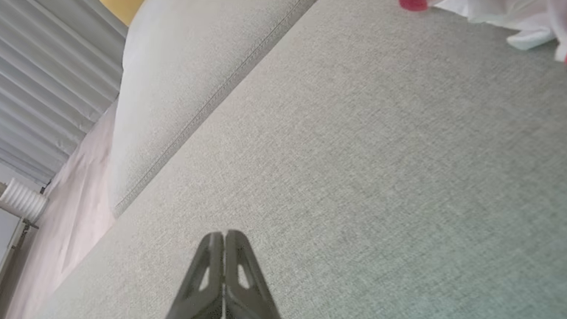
Input: For the point at (x=515, y=42) and the point at (x=37, y=136), whose distance to the camera is larger?
Output: the point at (x=37, y=136)
Input: Looking at this photo, what's the depth of the point at (x=441, y=180)? Roughly is fine.
Output: 176 millimeters
Input: What's the z-distance of the point at (x=296, y=283) from the camera? Roughly is fine.
Output: 184 millimeters
